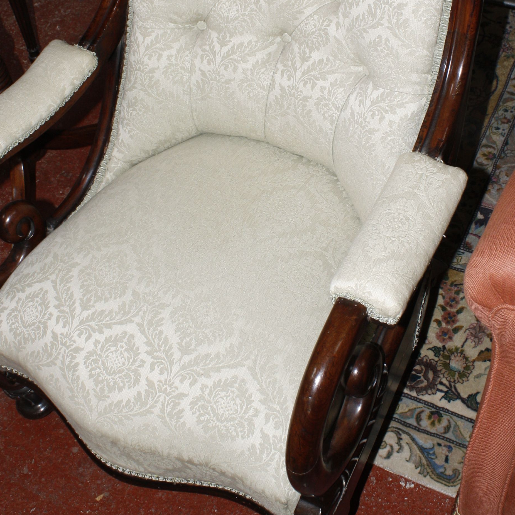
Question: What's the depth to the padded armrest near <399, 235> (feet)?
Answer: 4.1 feet

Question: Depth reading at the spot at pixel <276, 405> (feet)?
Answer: 4.3 feet

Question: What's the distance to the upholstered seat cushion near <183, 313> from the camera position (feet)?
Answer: 4.6 feet

